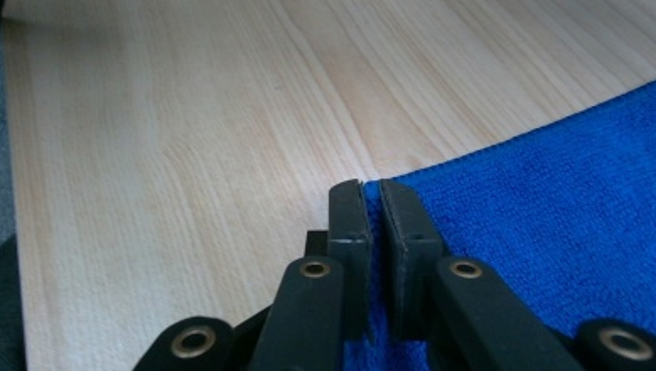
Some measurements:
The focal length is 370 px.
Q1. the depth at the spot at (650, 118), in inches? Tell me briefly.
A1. Relative to the camera, the spot at (650, 118) sits at a depth of 5.2 in.

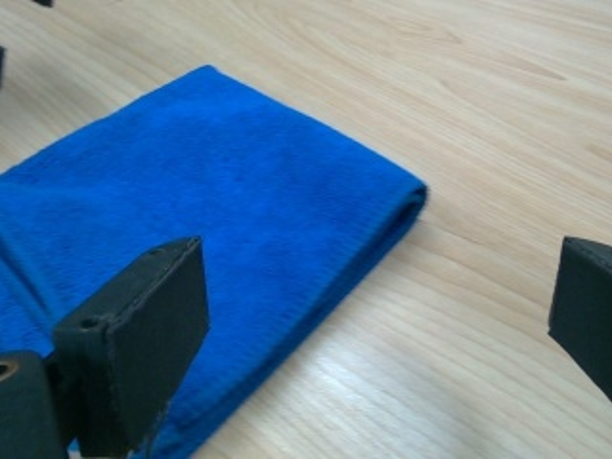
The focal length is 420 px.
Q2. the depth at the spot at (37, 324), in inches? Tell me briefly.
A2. Relative to the camera, the spot at (37, 324) sits at a depth of 6.1 in.

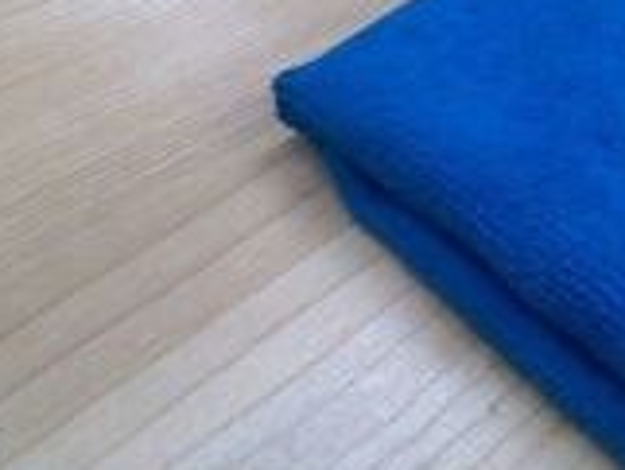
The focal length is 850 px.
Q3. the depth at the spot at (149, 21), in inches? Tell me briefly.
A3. Relative to the camera, the spot at (149, 21) sits at a depth of 7.9 in.

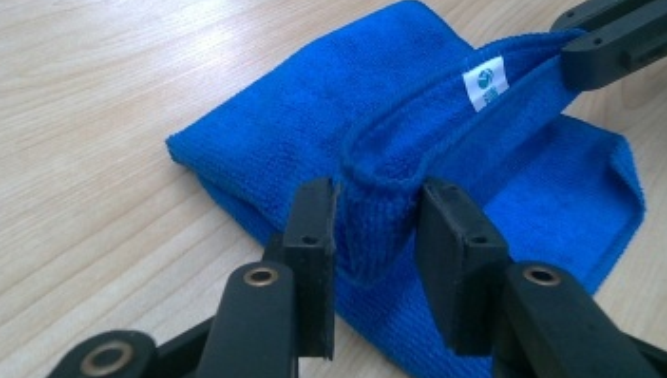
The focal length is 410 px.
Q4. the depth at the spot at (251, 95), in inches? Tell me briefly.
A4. Relative to the camera, the spot at (251, 95) sits at a depth of 6.7 in.

